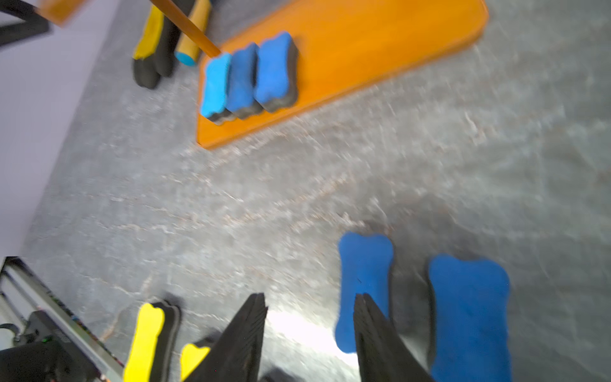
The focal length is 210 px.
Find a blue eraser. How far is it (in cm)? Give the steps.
Pixel: (277, 65)
Opposite edges: (275, 37), (276, 110)
Apparent span = √((276 − 275)² + (110 − 37)²) = 73 px
Physical span ≈ 6.8 cm
Distance = focal length × physical span / apparent span = 210 × 6.8 / 73 = 19.6 cm
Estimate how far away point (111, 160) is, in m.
0.356
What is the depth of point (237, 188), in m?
0.229
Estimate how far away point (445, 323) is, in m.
0.116
